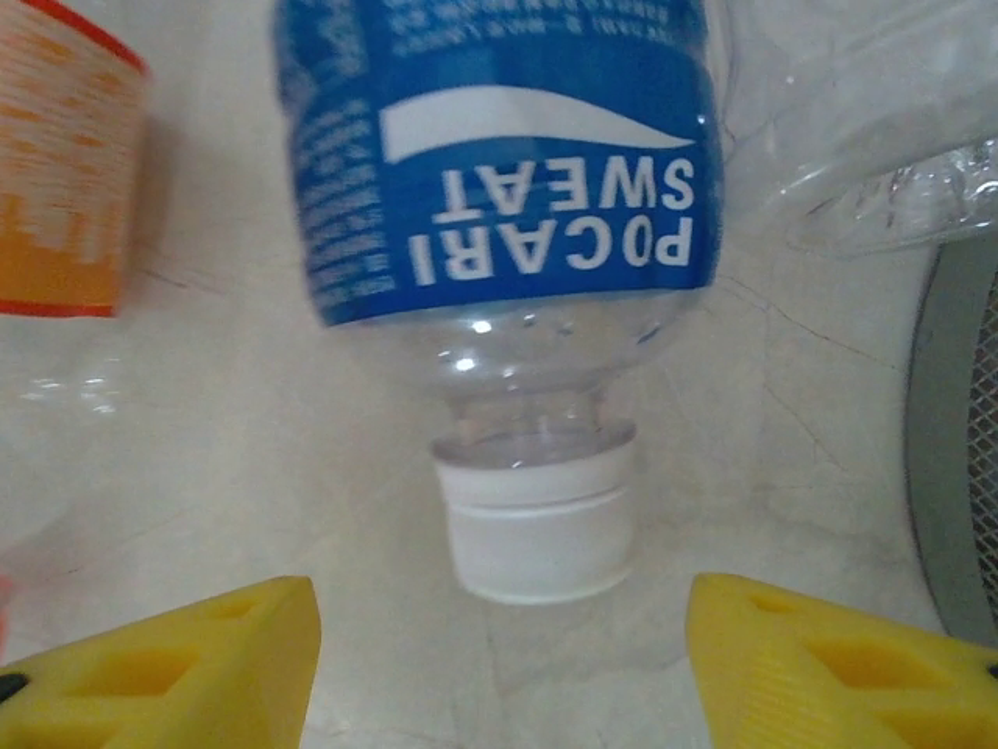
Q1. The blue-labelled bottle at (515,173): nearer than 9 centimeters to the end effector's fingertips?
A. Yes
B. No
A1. A.

